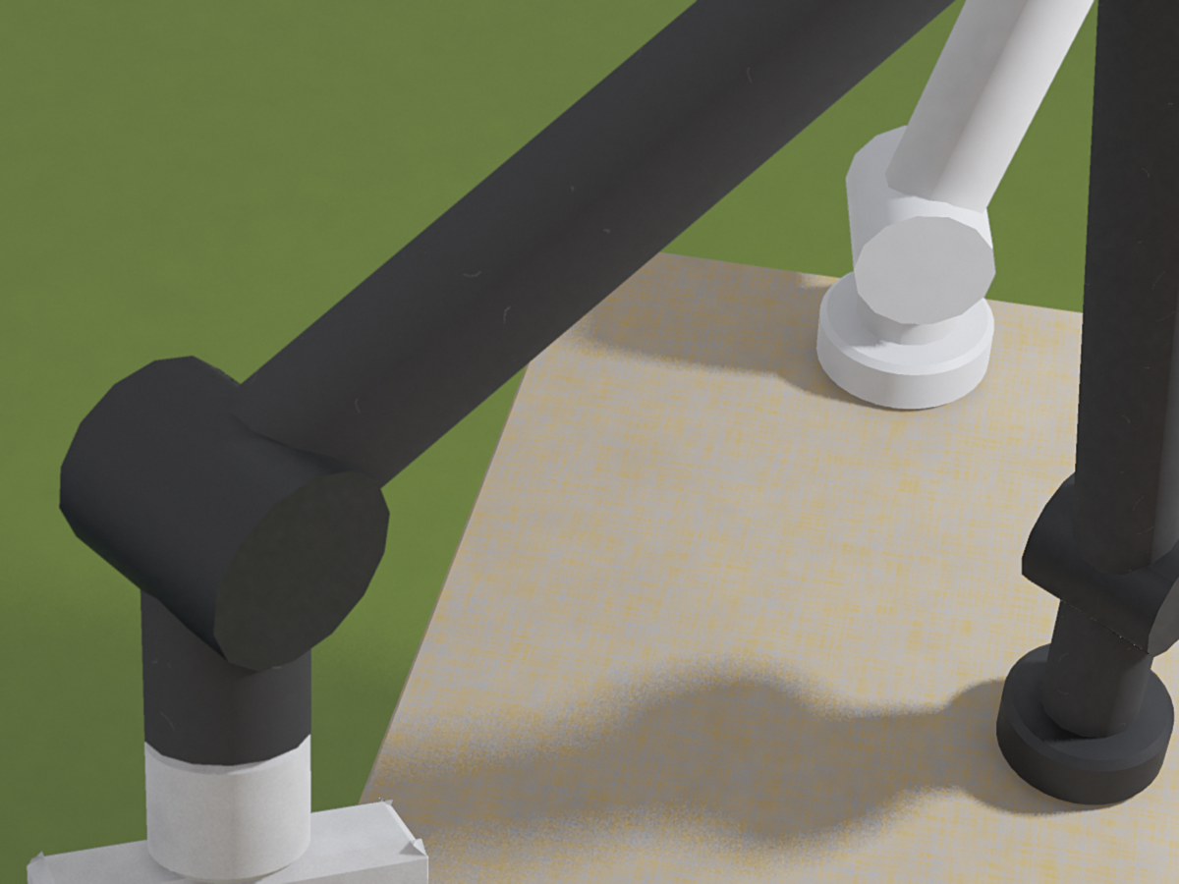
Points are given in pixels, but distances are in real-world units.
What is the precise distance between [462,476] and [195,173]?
0.63 metres

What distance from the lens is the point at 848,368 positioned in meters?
1.30

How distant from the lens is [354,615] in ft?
7.00

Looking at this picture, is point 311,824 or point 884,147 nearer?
point 311,824

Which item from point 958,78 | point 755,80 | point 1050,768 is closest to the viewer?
point 755,80

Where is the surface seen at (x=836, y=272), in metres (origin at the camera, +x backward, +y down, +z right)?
(-2.517, -0.196, 0.286)

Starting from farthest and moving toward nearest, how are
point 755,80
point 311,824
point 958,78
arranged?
1. point 958,78
2. point 311,824
3. point 755,80

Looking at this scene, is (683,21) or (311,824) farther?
(311,824)

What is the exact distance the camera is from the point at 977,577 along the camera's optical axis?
47.59 inches

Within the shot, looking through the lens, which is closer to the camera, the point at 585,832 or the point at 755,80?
the point at 755,80

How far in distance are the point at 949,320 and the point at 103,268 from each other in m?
1.46

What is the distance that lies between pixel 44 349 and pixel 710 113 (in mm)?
1909

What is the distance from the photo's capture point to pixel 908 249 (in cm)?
123.2

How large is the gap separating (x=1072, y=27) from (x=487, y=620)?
44.6 cm

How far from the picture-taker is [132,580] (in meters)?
0.63

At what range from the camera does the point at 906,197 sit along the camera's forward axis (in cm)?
123.0

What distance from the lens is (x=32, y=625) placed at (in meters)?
2.12

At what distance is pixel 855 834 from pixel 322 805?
968 millimetres

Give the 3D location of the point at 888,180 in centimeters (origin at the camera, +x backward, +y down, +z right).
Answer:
(-124.6, -15.0, 17.1)

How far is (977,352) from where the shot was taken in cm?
129.7

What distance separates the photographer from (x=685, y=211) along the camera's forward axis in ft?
2.08

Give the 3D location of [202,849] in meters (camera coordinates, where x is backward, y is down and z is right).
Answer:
(-0.642, 0.120, -0.114)

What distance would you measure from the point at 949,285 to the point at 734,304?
0.17 metres
